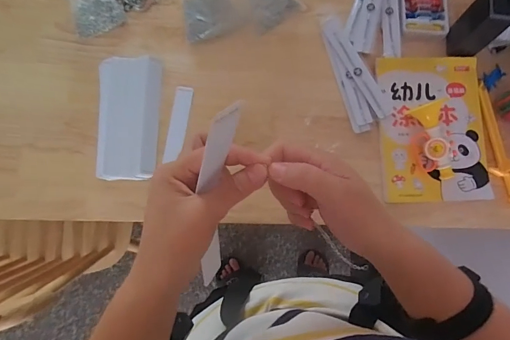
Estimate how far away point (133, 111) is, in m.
0.585
